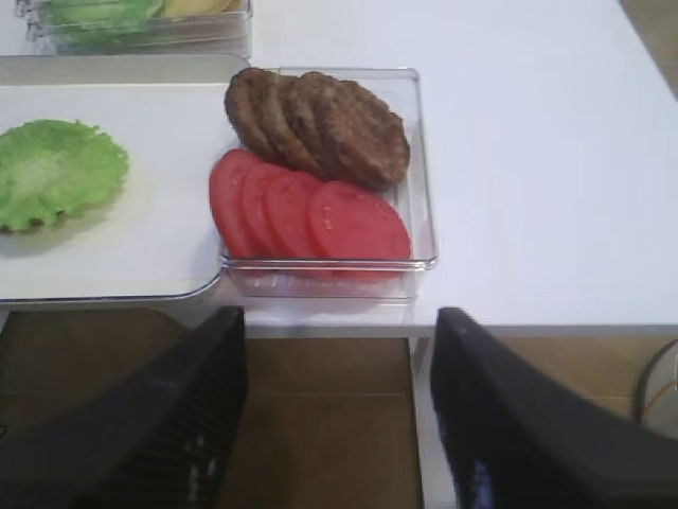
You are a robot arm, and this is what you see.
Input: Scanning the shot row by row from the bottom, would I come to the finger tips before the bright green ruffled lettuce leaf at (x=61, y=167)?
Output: yes
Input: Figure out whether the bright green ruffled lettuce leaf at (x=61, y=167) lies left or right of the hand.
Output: left
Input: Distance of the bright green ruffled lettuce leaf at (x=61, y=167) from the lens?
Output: 39.2cm
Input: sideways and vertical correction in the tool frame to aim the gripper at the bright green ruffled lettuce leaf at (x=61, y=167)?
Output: left by 20.8cm, then down by 2.6cm
